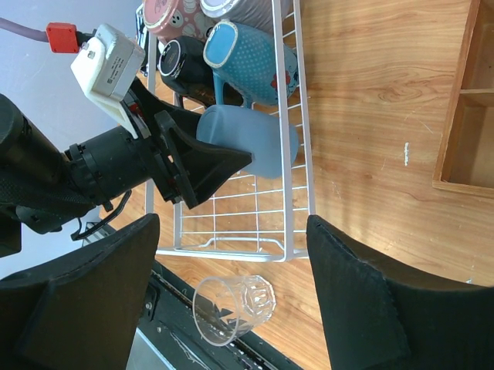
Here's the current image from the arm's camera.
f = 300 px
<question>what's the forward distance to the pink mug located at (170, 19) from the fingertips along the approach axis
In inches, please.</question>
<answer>13.2 inches</answer>
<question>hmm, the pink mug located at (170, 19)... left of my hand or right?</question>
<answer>left</answer>
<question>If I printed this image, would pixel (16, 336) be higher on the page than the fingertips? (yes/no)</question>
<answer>no</answer>
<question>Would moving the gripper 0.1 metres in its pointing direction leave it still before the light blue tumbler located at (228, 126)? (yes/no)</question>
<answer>yes</answer>
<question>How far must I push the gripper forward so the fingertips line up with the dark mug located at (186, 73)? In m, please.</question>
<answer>0.264 metres</answer>
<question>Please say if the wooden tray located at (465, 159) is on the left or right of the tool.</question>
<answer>right</answer>
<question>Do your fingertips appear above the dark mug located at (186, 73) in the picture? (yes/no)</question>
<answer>no</answer>
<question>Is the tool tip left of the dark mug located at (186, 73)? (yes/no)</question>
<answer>no</answer>
